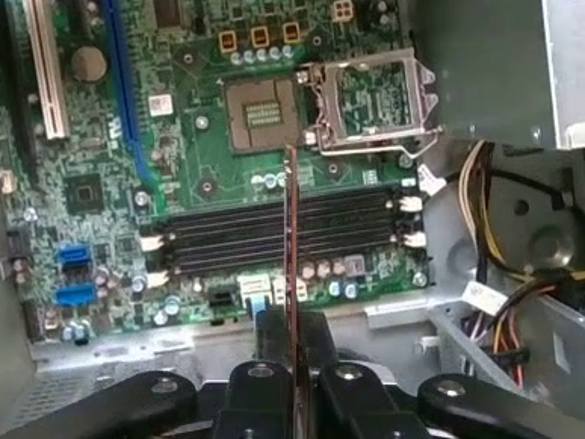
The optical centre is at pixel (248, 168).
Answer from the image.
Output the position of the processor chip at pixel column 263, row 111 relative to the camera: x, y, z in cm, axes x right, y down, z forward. (0.8, -3.3, 34.9)
